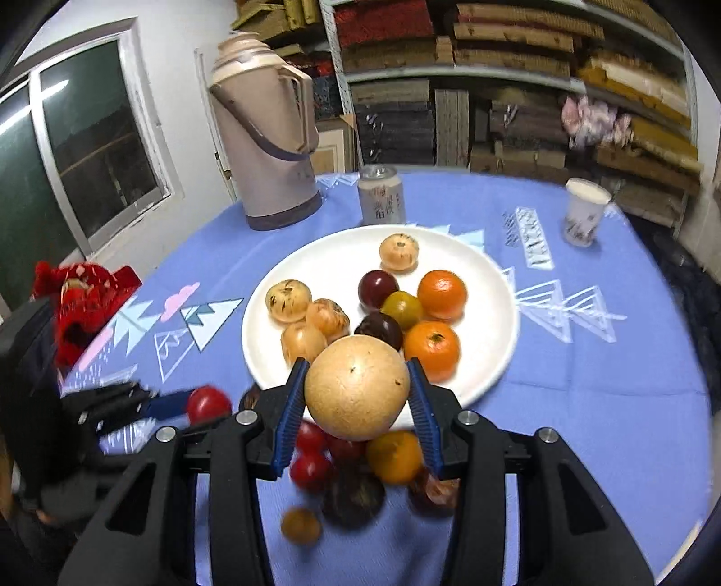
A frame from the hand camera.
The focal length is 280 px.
(1) Does the spot at <538, 427> or the spot at <260, 105> sit farther from the camera?
Solution: spot at <260, 105>
(2) Please report the distance between the lens and the spot at <205, 163>. (Unit: centimetres) Digits only.
Solution: 122.3
(3) Give me the depth of the spot at <496, 103>. (Unit: centimetres) Digits only.
Solution: 88.6
(4) Give me the range from the camera to the spot at <293, 148>. (Unit: centimetres) Digits only.
Solution: 41.6
(5) For this image, determine the depth of the spot at <243, 450>. (Unit: centimetres) Digits only.
Solution: 6.2
(6) Please estimate how far the spot at <581, 304> lies from the spot at <496, 103>. (Unit: centimetres) Digits only.
Solution: 114.1
(7) How distant is the spot at <243, 450> from the spot at <205, 163> (centimetres)? Digits only.
Solution: 160.4
(8) What depth does the camera see the spot at <581, 304> at (centimetres)? Digits only.
Solution: 23.5
